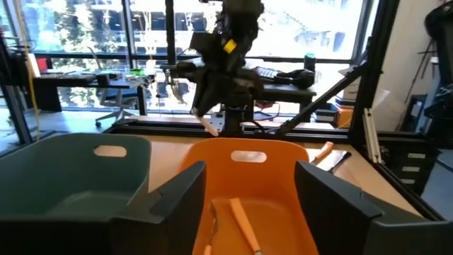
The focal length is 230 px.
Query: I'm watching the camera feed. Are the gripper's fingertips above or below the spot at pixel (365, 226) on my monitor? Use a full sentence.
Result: The gripper's fingertips appear above the spot at pixel (365, 226) in the picture.
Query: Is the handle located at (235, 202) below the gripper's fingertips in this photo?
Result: Yes.
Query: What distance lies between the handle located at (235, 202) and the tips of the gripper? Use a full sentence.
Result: The handle located at (235, 202) lies roughly 31.2 centimeters from the fingertips.
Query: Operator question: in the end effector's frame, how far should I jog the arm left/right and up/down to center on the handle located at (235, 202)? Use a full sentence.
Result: In gripper coordinates, pointing the fingers straight at the handle located at (235, 202) calls for a shift of 0.1 centimeters to the right and 20.2 centimeters down.
